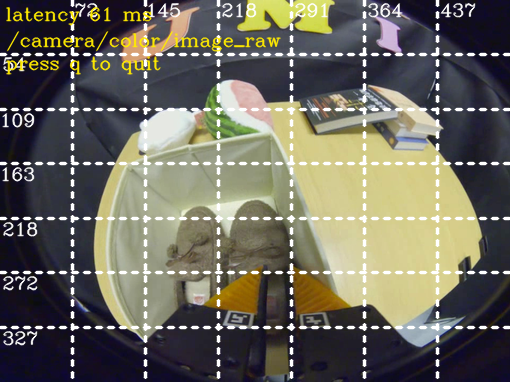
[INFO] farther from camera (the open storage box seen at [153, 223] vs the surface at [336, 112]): the surface at [336, 112]
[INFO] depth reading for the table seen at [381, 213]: 269 mm
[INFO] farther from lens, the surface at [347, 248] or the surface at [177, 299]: the surface at [347, 248]
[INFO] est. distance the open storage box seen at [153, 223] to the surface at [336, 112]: 494 mm
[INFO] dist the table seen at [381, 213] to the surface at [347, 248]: 116 mm
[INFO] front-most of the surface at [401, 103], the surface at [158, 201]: the surface at [158, 201]
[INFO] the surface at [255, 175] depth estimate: 239 mm
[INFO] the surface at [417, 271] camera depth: 178 mm
